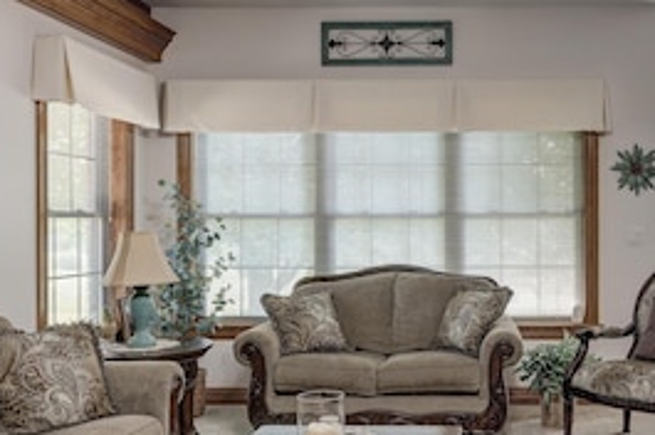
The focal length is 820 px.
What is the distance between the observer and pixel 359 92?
5497 millimetres

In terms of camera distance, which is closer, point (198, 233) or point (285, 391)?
point (285, 391)

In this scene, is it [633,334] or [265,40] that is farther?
[265,40]

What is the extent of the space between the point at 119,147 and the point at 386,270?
189 cm

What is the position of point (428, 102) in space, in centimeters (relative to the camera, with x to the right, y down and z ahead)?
(68, -76, 541)

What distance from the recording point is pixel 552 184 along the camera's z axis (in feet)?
18.0

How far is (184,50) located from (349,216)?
1569 mm

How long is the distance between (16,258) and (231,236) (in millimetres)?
1675

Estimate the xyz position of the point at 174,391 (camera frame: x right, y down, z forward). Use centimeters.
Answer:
(-63, 75, 368)

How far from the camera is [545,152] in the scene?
549cm

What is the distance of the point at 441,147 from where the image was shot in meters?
5.60

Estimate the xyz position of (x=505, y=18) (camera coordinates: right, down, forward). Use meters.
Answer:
(1.19, -1.33, 5.42)

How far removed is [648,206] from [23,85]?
12.3 feet

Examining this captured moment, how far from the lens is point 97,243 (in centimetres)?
540

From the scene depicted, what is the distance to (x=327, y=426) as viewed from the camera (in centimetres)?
249

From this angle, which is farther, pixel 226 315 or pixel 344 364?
pixel 226 315

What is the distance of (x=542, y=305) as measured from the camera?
549 cm

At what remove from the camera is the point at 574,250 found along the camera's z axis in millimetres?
5445

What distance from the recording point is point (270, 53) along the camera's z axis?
572cm

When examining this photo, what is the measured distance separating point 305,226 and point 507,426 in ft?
6.35

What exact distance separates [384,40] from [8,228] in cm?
258
